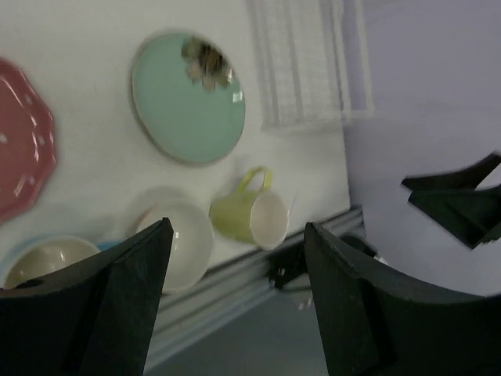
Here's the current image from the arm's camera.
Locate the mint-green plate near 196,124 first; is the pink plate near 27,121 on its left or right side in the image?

left

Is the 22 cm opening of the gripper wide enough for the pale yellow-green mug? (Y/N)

Y

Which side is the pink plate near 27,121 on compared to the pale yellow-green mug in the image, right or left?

left

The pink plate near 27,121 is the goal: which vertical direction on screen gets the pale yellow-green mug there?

up

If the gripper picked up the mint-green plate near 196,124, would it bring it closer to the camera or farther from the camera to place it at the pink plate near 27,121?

closer

